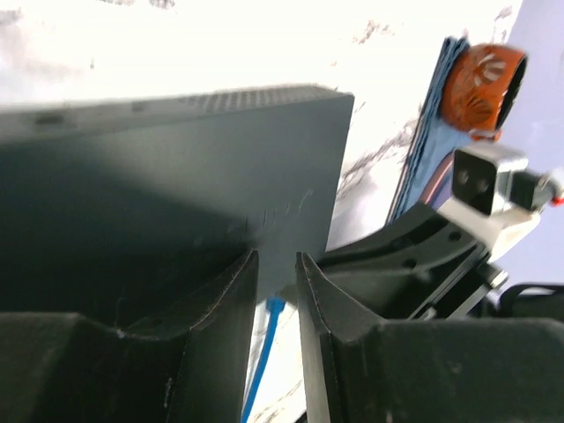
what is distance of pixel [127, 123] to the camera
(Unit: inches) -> 3.5 inches
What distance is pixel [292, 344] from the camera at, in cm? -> 29.6 centimetres
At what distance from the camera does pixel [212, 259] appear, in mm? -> 132 millimetres
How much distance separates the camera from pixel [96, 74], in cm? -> 10.0 centimetres
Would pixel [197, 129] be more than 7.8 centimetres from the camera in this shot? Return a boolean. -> true
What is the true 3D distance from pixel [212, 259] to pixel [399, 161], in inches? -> 9.9 inches
